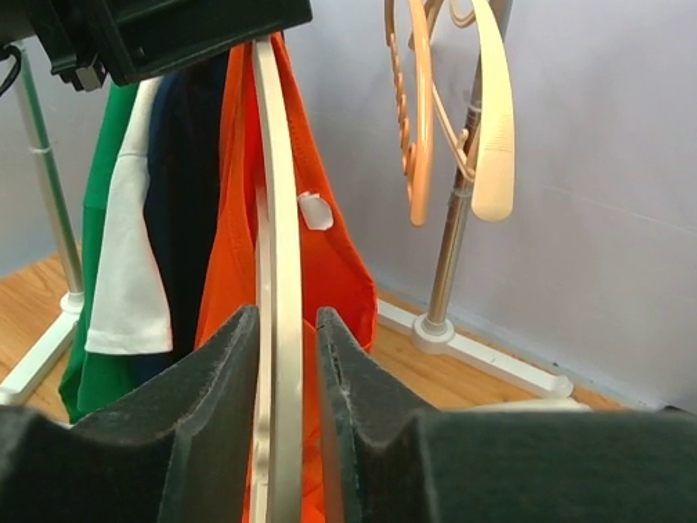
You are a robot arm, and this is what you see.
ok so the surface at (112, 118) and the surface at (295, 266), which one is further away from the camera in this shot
The farther one is the surface at (112, 118).

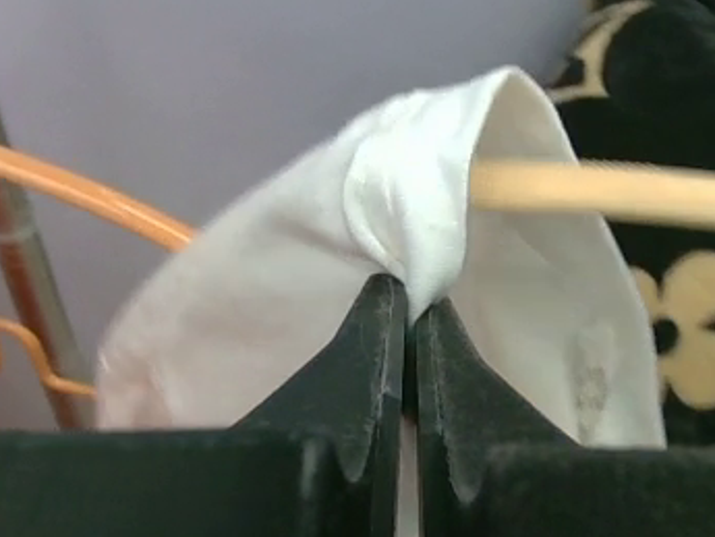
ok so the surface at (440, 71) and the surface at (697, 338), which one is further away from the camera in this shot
The farther one is the surface at (440, 71).

